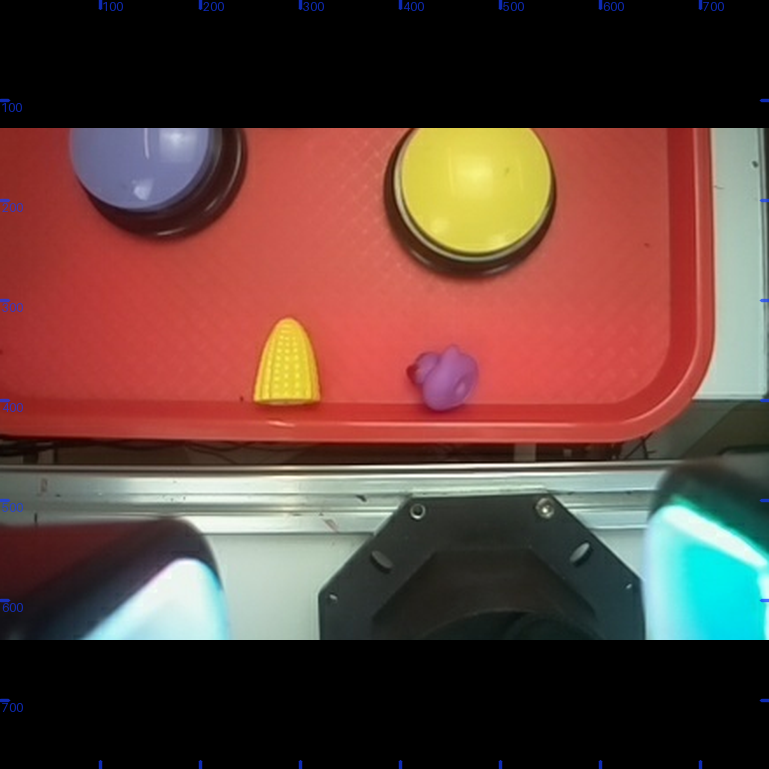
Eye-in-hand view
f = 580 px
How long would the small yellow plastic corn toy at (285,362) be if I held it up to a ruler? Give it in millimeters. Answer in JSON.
{"result_mm": 43}

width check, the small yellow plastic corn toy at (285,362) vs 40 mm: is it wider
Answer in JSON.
{"result": false}

